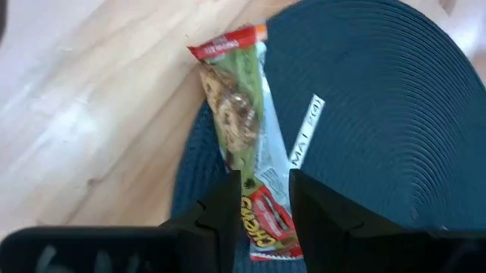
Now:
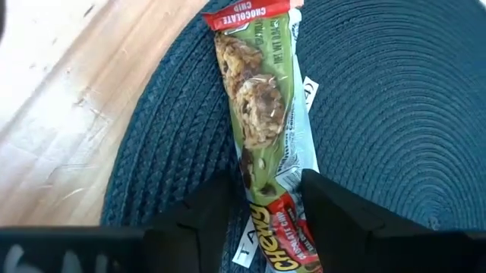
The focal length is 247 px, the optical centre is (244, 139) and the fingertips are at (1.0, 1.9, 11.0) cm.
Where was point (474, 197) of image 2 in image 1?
[446, 195]
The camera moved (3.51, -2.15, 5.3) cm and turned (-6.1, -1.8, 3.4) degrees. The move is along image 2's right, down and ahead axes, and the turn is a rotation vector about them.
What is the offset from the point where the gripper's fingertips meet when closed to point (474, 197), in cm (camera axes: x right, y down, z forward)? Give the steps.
Same point in image 1: (446, 195)
Lens distortion: small
With the camera's turn undone = (446, 195) rotated by (6.1, 1.8, -3.4) degrees = (458, 157)
Disparity in y = 157 − 197 = -40 px
Pixels from centre = 157 − 139 = 18 px
Depth = (focal length × move down − pixels from centre × move ahead) / disparity = (247 × (-2.15) − 18 × 5.3) / (-40) = (-531.05 − 95.4) / (-40) = -626.45 / (-40) = 15.7 cm
Right of the camera ≈ 14.8 cm
Down from the camera ≈ 3.8 cm
Offset = (right, down, depth) − fingertips = (14.8, 3.8, 15.7) − (1.0, 1.9, 11.0) = (13.8, 1.9, 4.7) cm
If I closed now, would that point be between the fingertips? no
